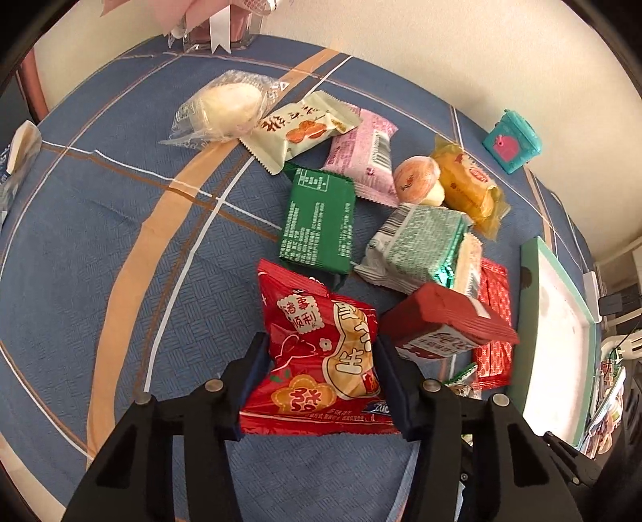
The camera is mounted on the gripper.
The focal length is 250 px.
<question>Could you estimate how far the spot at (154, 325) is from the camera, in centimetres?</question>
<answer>Roughly 12.1 centimetres.</answer>
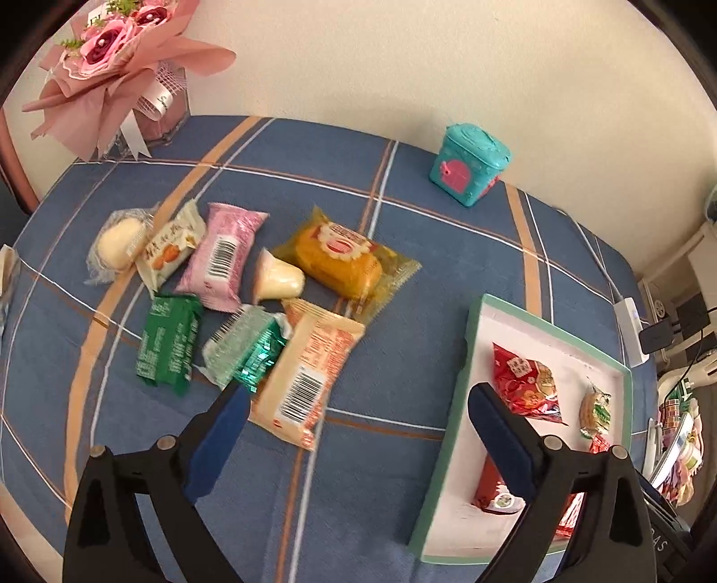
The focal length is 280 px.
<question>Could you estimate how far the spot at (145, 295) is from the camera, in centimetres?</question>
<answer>Roughly 20.5 centimetres.</answer>
